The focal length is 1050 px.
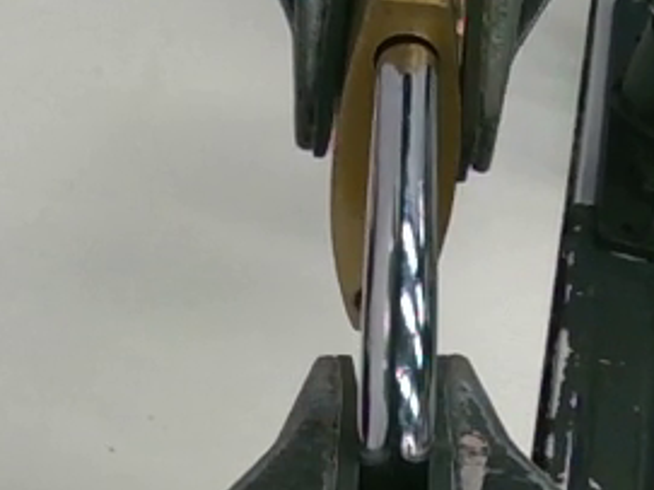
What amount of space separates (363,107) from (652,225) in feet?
1.33

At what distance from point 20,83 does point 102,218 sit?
9.6cm

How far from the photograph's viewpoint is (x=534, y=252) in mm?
511

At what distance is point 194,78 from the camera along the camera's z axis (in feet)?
1.83

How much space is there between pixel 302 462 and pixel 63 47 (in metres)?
0.49

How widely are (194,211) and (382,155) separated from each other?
38.8cm

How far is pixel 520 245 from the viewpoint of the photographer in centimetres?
51.3

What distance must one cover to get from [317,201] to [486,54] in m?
0.37

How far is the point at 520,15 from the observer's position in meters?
0.15

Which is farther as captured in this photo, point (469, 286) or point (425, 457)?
point (469, 286)

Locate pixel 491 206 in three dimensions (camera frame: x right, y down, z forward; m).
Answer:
(0.084, -0.020, 0.525)

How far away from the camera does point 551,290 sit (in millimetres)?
499

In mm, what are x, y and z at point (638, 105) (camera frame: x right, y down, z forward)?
(164, -73, 536)

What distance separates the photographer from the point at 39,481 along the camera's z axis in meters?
0.43

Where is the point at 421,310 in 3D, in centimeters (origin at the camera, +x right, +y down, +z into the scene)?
(1.1, 0.7, 11.9)

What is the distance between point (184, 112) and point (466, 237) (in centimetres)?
15.8

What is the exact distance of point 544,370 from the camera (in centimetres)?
47.6

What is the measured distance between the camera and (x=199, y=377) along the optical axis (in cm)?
45.7

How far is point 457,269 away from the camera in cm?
50.2
